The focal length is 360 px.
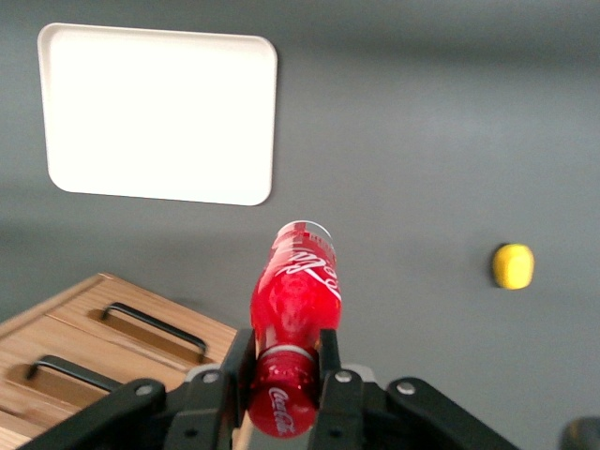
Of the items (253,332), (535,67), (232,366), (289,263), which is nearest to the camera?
(232,366)

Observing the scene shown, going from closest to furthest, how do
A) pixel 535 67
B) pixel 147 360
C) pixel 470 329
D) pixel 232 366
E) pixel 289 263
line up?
pixel 232 366 → pixel 289 263 → pixel 147 360 → pixel 535 67 → pixel 470 329

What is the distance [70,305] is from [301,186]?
399 millimetres

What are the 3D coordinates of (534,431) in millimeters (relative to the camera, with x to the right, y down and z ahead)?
(457, 411, 711)

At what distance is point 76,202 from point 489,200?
28.16 inches

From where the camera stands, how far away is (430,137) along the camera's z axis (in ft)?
1.935

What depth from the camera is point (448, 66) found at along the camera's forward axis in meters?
0.565

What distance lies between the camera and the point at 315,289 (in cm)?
17.7

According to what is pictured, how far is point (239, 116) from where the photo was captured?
588 millimetres

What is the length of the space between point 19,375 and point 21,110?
438 millimetres

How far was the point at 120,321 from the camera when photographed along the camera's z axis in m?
0.541

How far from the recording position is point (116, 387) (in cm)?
42.5

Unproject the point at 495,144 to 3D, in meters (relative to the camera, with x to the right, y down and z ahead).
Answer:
(0.314, -0.132, 0.590)

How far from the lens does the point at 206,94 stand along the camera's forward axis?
1.909 feet

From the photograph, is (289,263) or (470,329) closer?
(289,263)

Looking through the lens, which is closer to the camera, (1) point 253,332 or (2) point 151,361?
(1) point 253,332

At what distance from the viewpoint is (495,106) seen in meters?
0.576

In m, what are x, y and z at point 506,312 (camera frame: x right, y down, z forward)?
(0.369, 0.160, 0.656)

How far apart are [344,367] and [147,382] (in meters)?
0.060

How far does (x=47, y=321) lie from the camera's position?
487 mm

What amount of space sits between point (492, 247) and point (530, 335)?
19.1 centimetres

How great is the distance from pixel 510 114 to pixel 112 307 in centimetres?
69.6
